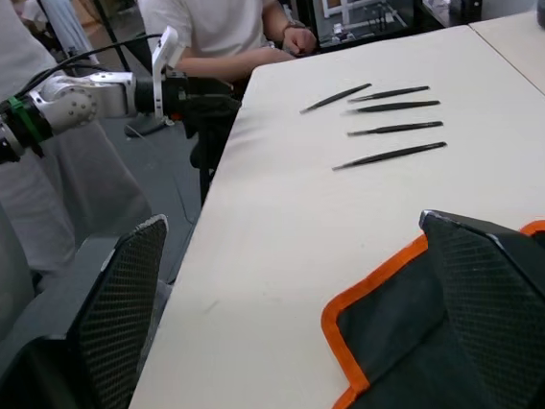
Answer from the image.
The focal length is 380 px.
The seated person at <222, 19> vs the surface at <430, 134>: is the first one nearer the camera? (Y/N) N
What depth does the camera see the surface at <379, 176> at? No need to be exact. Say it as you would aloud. three hundred ninety-seven millimetres
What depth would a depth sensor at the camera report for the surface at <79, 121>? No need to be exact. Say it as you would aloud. four hundred sixty-three millimetres
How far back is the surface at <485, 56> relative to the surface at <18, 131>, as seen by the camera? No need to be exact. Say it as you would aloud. one hundred twenty-five millimetres
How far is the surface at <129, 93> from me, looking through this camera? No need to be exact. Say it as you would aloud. four hundred eighty-two millimetres
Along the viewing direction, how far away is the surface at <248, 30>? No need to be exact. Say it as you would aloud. one thousand fourteen millimetres
